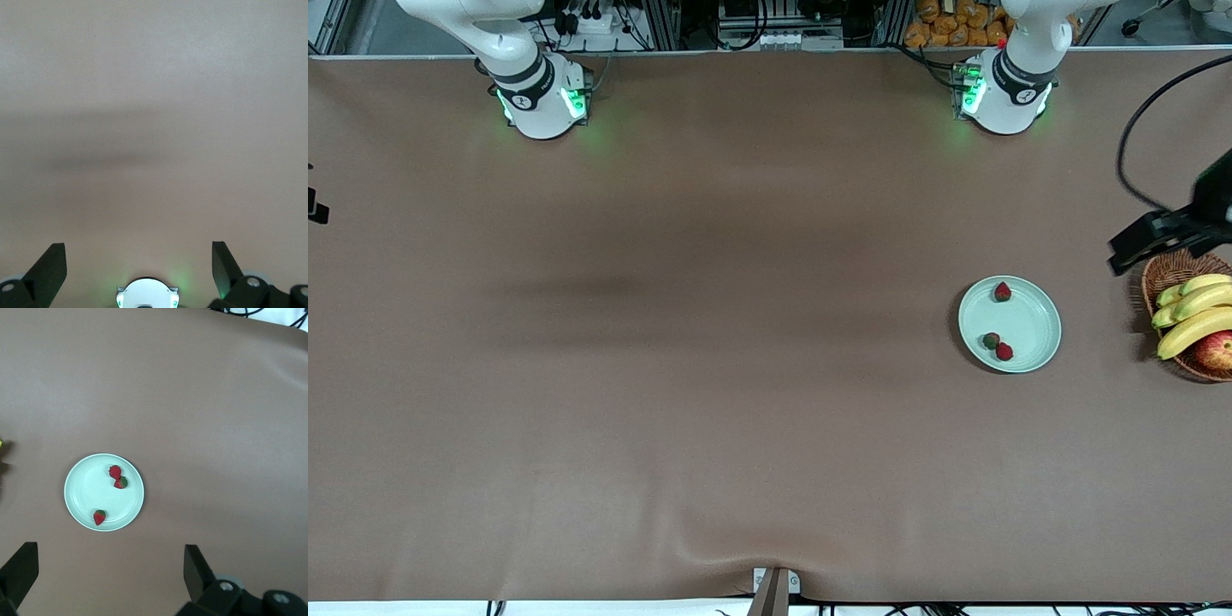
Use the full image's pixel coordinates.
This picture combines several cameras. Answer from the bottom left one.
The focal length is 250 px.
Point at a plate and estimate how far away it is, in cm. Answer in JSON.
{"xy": [86, 491], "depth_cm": 64.2}
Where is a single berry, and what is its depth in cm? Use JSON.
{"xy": [99, 518], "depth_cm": 62.6}
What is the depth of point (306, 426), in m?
0.627
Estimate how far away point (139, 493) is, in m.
0.633
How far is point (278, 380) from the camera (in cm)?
61.2
